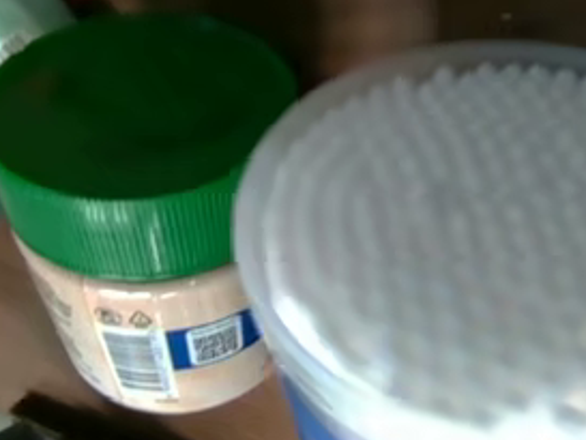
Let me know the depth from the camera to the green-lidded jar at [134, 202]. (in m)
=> The green-lidded jar at [134, 202] sits about 0.134 m away.
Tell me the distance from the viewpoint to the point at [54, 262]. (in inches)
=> Roughly 5.9 in.
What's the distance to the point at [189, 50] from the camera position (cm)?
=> Maybe 16.2 cm.
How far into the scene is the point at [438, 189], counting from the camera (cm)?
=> I'd say 9.3 cm.
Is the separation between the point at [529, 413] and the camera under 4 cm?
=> nope
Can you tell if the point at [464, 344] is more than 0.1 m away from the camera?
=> nope
